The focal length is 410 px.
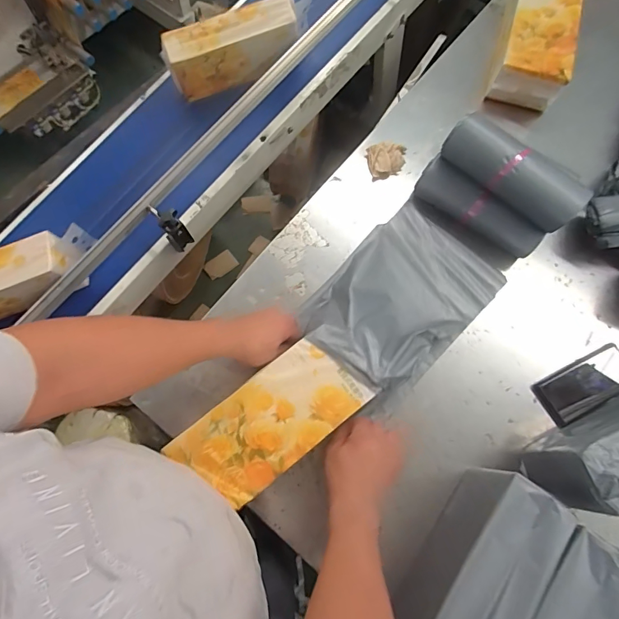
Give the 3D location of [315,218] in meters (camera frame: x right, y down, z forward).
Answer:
(0.011, -0.178, 0.791)

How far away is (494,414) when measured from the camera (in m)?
0.698

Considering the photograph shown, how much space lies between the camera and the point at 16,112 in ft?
5.185

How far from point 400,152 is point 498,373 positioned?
46.6cm

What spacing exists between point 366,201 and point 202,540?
2.157ft

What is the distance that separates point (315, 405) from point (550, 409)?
40.5 cm

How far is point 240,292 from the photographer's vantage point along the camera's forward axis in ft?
2.408

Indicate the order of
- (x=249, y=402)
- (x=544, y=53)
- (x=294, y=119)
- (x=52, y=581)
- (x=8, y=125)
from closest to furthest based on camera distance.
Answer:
(x=52, y=581) < (x=249, y=402) < (x=544, y=53) < (x=294, y=119) < (x=8, y=125)

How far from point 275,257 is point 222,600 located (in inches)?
21.55

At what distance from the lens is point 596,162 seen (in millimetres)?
902

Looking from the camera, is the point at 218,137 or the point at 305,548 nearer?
the point at 305,548

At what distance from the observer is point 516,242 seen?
748mm

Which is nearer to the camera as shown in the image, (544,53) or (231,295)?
(231,295)

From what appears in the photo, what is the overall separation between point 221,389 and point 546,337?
581 mm

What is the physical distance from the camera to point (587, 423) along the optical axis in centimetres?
65.9

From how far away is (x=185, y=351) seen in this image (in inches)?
20.12

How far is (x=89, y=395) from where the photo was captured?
43.1cm

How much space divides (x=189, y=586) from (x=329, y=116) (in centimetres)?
181.0

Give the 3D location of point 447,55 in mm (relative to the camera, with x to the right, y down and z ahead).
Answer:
(320, -595, 949)

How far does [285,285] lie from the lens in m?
0.746

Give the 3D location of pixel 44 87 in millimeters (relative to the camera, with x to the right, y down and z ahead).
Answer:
(-1103, -925, 1611)

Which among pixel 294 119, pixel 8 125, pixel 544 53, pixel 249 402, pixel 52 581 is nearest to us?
pixel 52 581

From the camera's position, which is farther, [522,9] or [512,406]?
[522,9]
